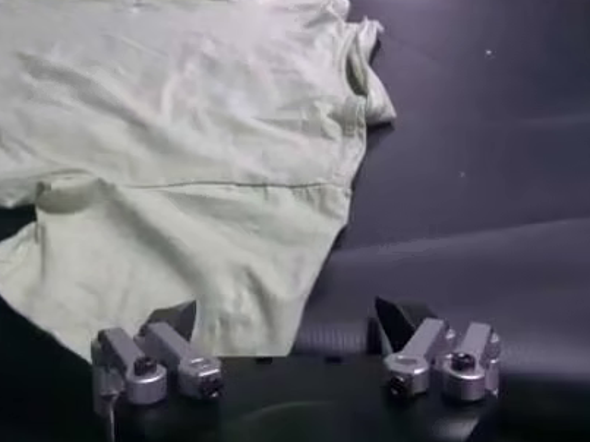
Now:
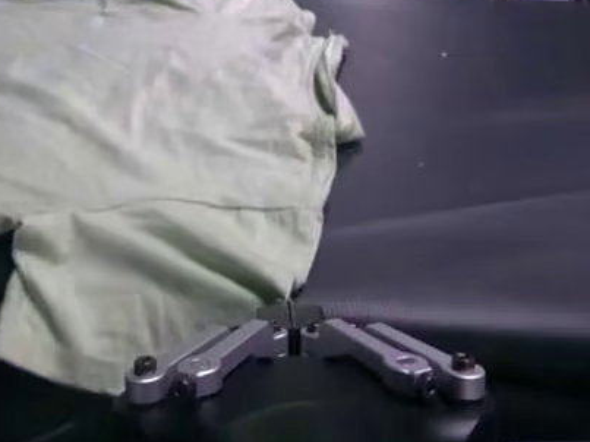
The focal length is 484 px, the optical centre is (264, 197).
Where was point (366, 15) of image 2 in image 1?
[403, 10]
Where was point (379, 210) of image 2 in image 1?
[417, 222]
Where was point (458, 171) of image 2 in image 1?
[508, 179]
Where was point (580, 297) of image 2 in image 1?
out of view
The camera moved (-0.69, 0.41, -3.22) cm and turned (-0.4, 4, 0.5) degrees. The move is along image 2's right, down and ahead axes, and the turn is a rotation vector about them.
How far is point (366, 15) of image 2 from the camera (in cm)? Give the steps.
In image 1: (403, 10)
Lens distortion: small
With the camera's turn undone = (403, 10) rotated by (0.4, -4, -0.5) degrees = (366, 8)
Parallax in y = 8 - 15 = -7 px, too small to triangulate
Depth: about 61.8 cm
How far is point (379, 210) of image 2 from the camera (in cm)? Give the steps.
In image 1: (417, 222)
Lens distortion: small
With the camera's turn undone = (417, 222) rotated by (0.4, -4, -0.5) degrees = (381, 217)
Parallax in y = 217 - 210 = 7 px, too small to triangulate
Depth: about 33.1 cm
